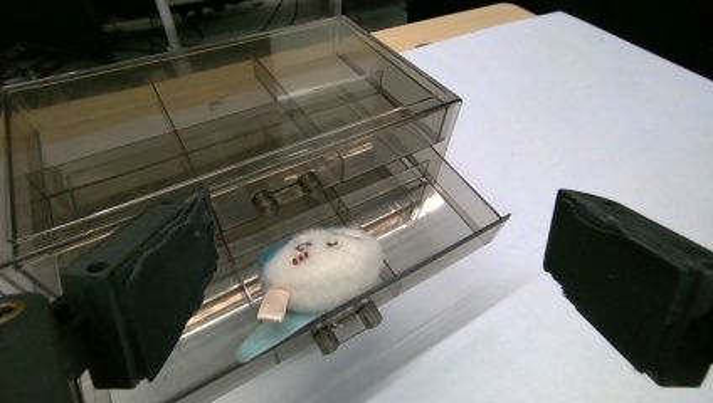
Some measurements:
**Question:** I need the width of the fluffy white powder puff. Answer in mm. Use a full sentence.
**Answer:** A grasp on the fluffy white powder puff requires a jaw opening of about 56 mm.

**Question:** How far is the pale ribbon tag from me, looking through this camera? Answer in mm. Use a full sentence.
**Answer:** In camera coordinates, the pale ribbon tag has a depth of 155 mm.

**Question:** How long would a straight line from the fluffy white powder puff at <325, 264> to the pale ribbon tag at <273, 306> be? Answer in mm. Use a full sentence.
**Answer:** The distance from the fluffy white powder puff at <325, 264> to the pale ribbon tag at <273, 306> is 29 mm.

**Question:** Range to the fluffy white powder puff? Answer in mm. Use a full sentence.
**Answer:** The z-distance from the camera to the fluffy white powder puff is 167 mm.

